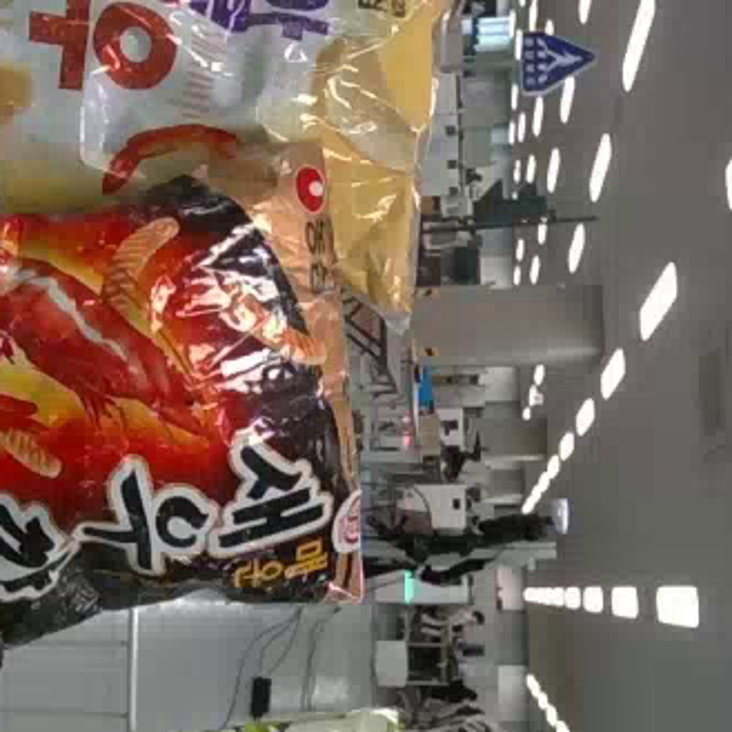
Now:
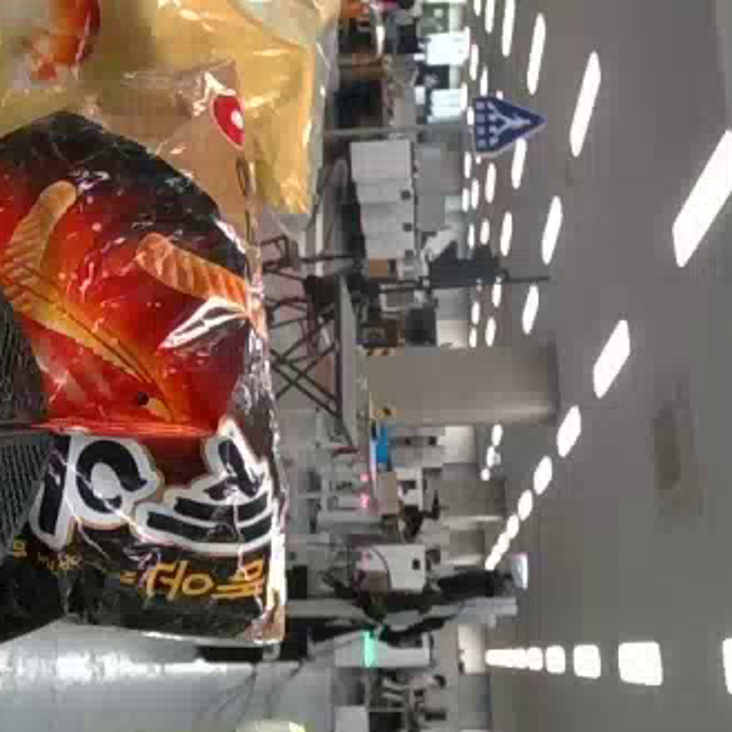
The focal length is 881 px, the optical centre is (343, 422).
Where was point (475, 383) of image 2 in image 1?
[518, 325]
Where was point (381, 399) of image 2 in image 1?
[424, 340]
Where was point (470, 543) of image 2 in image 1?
[510, 483]
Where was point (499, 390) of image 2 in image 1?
[543, 331]
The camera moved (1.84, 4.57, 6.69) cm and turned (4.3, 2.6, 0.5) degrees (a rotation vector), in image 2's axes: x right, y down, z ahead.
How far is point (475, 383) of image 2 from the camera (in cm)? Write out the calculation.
Match in image 1: (518, 325)
Lens distortion: small
With the camera's turn undone = (518, 325) rotated by (-4.3, -2.6, -0.5) degrees = (475, 391)
Shift in y = 391 − 383 = 8 px, too small to triangulate
Depth by eye ≈ 628.0 cm
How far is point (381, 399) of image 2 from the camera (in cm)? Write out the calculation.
Match in image 1: (424, 340)
Lens distortion: small
With the camera's turn undone = (424, 340) rotated by (-4.3, -2.6, -0.5) degrees = (383, 406)
Shift in y = 406 − 399 = 7 px, too small to triangulate
Depth by eye ≈ 639.7 cm
